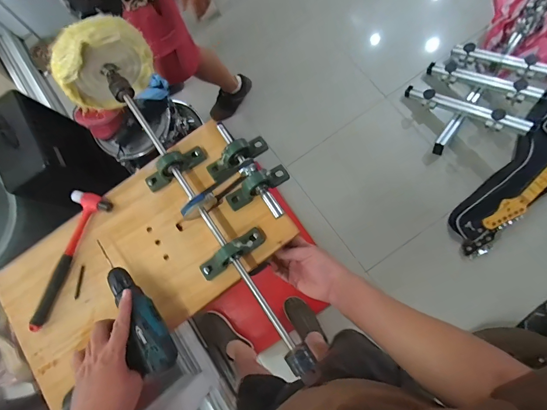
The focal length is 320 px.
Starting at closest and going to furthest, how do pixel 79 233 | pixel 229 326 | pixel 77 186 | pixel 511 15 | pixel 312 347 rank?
pixel 79 233
pixel 77 186
pixel 312 347
pixel 229 326
pixel 511 15

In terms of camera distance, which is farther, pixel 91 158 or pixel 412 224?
pixel 412 224

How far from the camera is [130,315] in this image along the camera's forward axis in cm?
46.8

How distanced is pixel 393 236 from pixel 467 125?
64.5 centimetres

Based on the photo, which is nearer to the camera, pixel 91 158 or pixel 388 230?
pixel 91 158

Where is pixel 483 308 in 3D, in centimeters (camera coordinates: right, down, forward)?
(85.8, 42.7, 136.2)

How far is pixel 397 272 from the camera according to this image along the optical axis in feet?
4.519

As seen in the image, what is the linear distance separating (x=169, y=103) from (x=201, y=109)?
21.96 inches

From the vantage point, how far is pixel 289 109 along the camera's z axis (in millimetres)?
1585

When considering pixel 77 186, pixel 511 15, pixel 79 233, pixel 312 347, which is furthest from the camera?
pixel 511 15

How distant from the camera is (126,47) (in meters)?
0.623

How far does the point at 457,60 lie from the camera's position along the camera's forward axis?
155.8cm

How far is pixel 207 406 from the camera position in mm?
1220

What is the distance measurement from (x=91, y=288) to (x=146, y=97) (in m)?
0.660

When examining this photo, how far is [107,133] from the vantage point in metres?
1.029

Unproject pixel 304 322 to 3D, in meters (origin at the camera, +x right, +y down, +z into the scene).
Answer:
(0.128, 0.493, 1.334)

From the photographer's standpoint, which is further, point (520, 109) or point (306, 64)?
point (306, 64)

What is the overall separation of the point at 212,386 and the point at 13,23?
2.166 metres

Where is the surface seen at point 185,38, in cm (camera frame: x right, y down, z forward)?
(-31.6, -59.2, 110.5)

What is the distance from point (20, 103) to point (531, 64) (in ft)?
6.241

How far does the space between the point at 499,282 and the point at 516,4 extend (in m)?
1.263

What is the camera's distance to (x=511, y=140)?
4.809 ft

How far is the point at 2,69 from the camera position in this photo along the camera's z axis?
5.575ft
